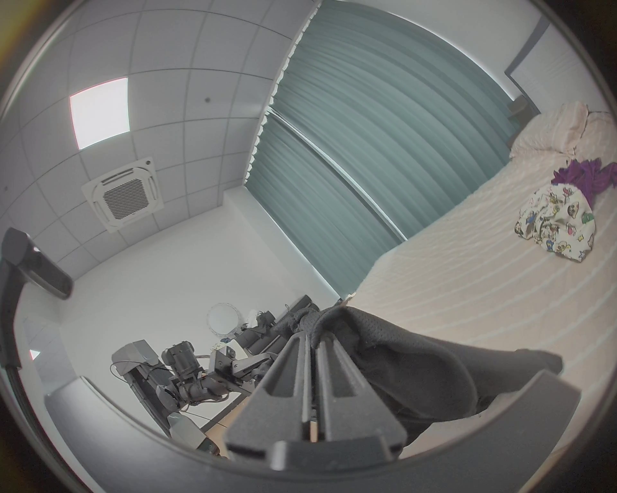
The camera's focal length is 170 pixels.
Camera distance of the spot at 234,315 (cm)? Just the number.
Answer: 229
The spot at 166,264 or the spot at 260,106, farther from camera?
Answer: spot at 166,264
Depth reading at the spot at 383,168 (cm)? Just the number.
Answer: 155
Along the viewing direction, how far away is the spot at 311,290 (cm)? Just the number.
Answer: 276
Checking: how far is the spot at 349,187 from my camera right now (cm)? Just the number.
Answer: 190
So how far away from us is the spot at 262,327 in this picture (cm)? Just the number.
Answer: 203
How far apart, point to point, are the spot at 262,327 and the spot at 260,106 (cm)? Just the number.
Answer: 309
